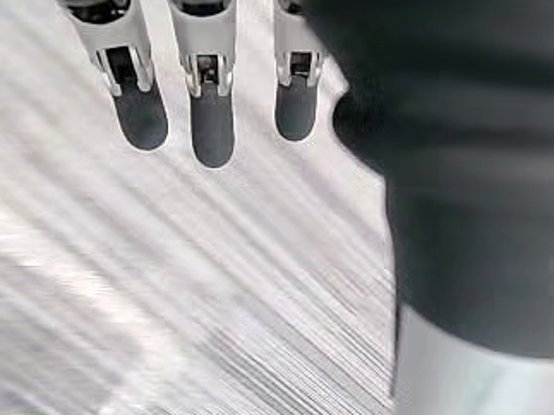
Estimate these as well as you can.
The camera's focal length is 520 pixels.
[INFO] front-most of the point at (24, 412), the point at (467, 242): the point at (467, 242)
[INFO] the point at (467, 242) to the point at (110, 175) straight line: 504 mm
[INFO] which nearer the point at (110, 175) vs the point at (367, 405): the point at (110, 175)
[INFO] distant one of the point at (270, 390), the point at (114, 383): the point at (270, 390)
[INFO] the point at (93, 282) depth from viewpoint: 512 mm
